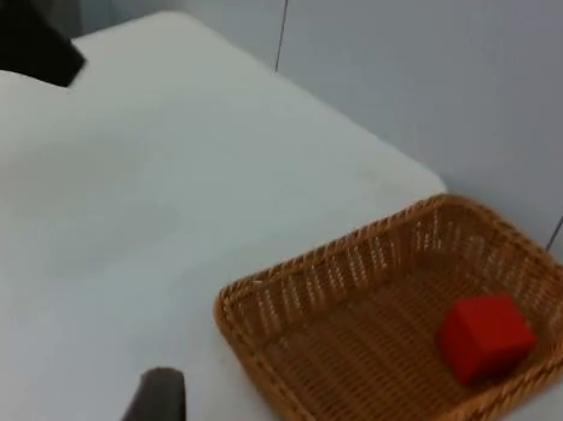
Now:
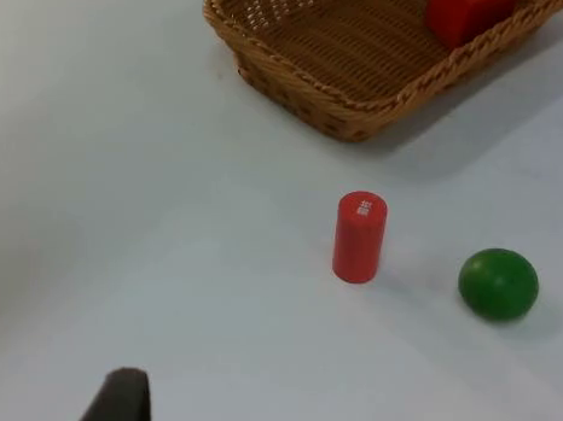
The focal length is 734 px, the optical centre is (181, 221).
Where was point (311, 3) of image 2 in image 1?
[323, 297]
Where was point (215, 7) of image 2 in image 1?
[226, 311]
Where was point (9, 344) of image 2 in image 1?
out of view
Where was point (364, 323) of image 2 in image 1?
out of view
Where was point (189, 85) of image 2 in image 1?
[189, 368]
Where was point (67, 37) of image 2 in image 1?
[74, 285]
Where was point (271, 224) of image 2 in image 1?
out of view
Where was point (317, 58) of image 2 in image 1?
[322, 363]
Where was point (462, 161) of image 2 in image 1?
out of view
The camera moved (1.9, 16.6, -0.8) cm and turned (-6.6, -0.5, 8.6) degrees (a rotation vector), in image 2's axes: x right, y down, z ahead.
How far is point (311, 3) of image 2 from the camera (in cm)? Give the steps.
Match in image 1: (323, 297)
Lens distortion: small
Without the rotation = (323, 297) rotated by (6.6, 0.5, -8.6) degrees = (333, 190)
Parallax in y = 190 - 3 = 187 px
Pixels from centre = 190 - 221 = -31 px
Depth = (focal length * move down - pixels from centre * move ahead) / parallax = (734 * 16.6 - (-31) * (-0.8)) / 187 = (12184.4 - 24.8) / 187 = 12159.6 / 187 = 65.0 cm
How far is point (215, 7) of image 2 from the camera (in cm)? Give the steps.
Match in image 1: (226, 311)
Lens distortion: small
Without the rotation = (226, 311) rotated by (6.6, 0.5, -8.6) degrees = (239, 218)
Parallax in y = 218 - 7 = 211 px
Pixels from centre = 218 - 221 = -3 px
Depth = (focal length * move down - pixels from centre * move ahead) / parallax = (734 * 16.6 - (-3) * (-0.8)) / 211 = (12184.4 - 2.4) / 211 = 12182 / 211 = 57.7 cm
